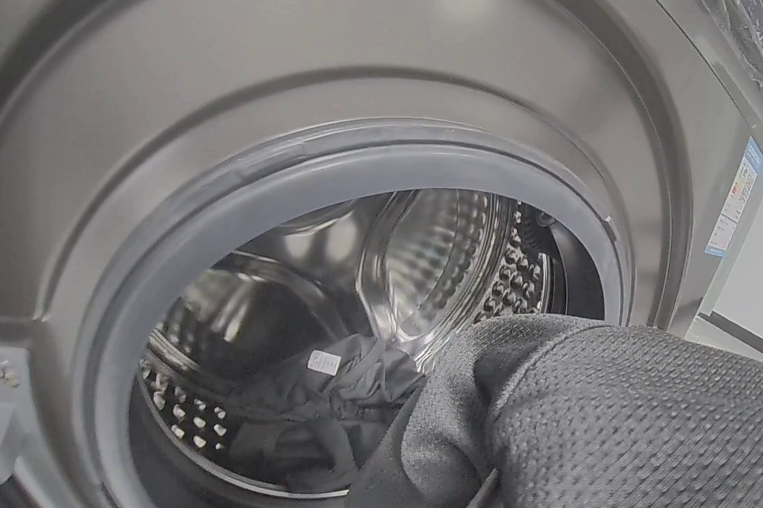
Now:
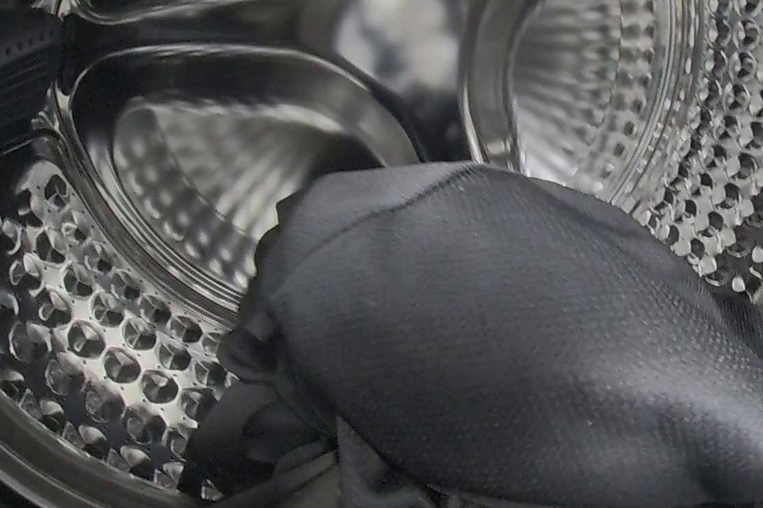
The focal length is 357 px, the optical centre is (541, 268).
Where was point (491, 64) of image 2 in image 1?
[370, 260]
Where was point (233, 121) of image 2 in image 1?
[225, 281]
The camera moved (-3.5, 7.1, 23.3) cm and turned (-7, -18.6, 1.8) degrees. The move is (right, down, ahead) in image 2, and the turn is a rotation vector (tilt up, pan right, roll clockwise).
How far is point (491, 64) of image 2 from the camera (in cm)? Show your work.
Same point in image 1: (370, 260)
Lens distortion: too large to triangulate
Depth by eye: about 20.4 cm
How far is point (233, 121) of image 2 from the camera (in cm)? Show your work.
Same point in image 1: (225, 281)
Lens distortion: too large to triangulate
Depth by eye: about 16.9 cm
